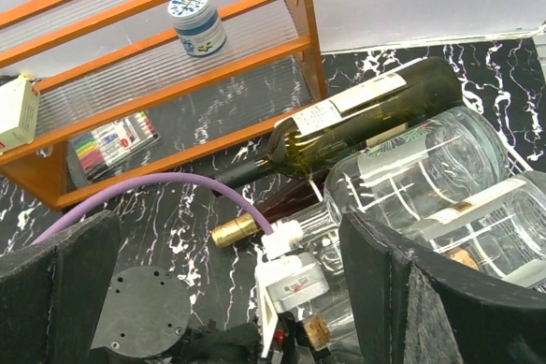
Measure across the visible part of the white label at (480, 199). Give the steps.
Real size ≈ 7.9 cm
Endpoints: (438, 220), (522, 180)
Size in pixels = √((522 − 438)² + (220 − 180)²) = 93 px
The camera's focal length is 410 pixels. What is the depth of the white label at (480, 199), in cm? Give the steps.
Distance = focal length × real size / size in pixels = 410 × 7.9 / 93 = 34.8 cm
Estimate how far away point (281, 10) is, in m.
0.606
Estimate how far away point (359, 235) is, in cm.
12.7
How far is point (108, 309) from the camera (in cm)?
23.4
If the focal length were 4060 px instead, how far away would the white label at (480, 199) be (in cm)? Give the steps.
Distance = focal length × real size / size in pixels = 4060 × 7.9 / 93 = 344.9 cm
